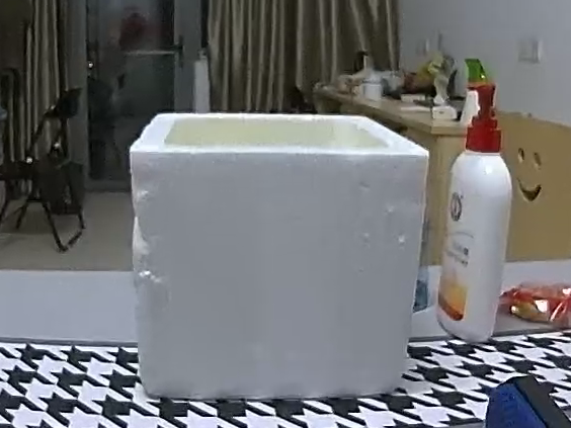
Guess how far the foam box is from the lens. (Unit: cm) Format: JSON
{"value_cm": 35.6}
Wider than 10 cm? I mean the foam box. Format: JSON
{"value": true}
